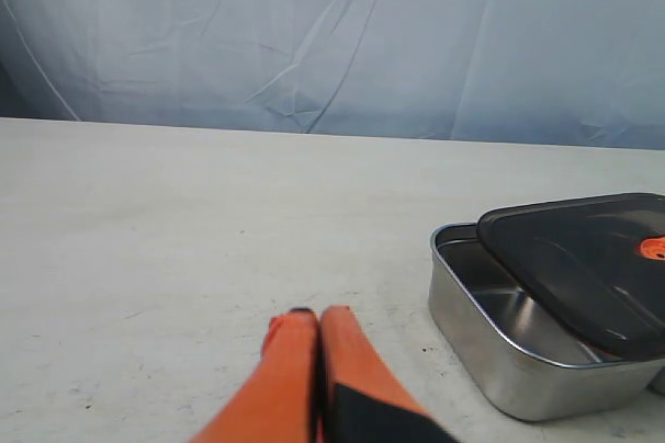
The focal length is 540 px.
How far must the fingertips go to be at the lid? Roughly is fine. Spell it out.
thirty-one centimetres
